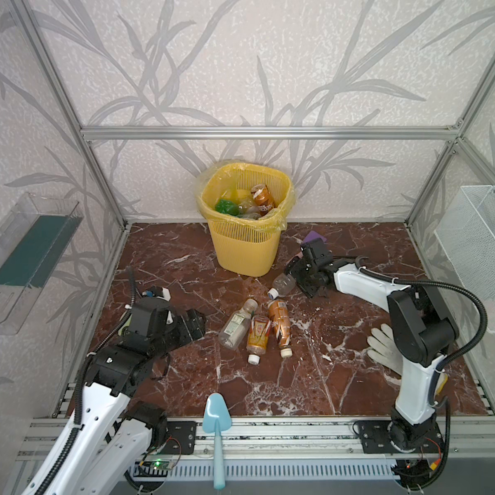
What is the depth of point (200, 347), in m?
0.907
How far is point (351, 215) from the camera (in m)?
1.284
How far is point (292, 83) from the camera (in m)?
0.881
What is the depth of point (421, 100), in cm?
91.8
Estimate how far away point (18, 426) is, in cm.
73.3
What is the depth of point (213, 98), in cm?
91.3
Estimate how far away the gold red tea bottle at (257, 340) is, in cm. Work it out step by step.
Endpoints: (253, 366), (261, 314)
Physical span ≈ 14.5 cm
Apparent span = √((261 - 253)² + (366 - 314)²) = 53 px
Focal length ≈ 300 px
Depth = focal length × physical span / apparent span = 300 × 14.5 / 53 = 82.1 cm
